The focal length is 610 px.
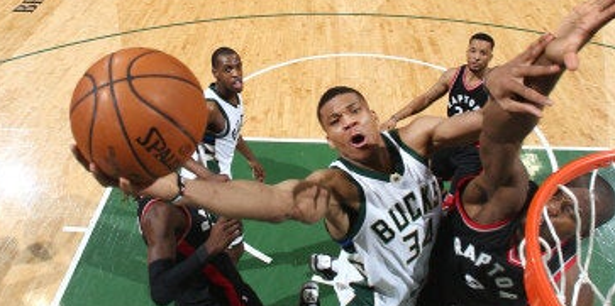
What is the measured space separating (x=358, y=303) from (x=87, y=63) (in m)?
5.87

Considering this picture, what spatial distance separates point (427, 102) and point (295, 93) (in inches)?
95.1

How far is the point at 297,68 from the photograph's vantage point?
739cm

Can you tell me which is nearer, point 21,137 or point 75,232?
point 75,232

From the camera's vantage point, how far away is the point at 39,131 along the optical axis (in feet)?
20.9

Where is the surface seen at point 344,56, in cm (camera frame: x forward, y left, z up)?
(763, -48, 121)

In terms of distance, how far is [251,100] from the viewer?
6.74 m

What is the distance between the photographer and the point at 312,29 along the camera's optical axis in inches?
329

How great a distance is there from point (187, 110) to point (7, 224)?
3.50m

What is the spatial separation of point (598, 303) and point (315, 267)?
6.43 ft

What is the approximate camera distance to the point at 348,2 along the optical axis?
30.0 ft

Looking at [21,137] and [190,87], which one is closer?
[190,87]

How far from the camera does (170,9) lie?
356 inches

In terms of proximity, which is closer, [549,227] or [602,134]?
[549,227]

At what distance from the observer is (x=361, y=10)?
8870 mm

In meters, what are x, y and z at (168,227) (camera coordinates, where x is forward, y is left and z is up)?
(2.91, 0.65, -0.35)

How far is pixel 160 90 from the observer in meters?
2.34

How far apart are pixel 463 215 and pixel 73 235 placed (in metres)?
3.58

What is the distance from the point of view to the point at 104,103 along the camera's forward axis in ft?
7.52

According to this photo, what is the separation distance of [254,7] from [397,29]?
2193 mm

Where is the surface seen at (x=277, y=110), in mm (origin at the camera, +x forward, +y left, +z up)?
(6568, 321, 455)

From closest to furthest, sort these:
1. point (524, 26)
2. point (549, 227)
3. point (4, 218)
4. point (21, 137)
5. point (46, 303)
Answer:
point (549, 227)
point (46, 303)
point (4, 218)
point (21, 137)
point (524, 26)

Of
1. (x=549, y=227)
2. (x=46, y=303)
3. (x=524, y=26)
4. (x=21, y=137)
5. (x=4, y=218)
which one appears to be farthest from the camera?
(x=524, y=26)
